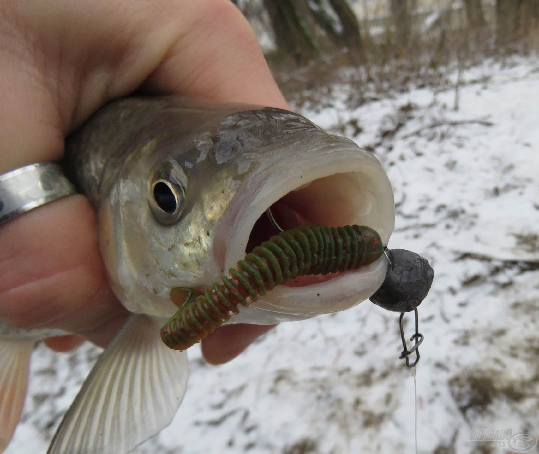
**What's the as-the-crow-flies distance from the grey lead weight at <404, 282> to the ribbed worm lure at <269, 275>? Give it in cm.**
2.8 centimeters

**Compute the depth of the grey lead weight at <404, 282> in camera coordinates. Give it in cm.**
9.2 centimeters

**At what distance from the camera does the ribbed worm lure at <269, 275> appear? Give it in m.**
0.077 meters

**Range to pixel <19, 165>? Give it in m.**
0.108 meters

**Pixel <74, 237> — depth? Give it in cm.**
11.4 centimeters

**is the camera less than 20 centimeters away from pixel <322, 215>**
Yes

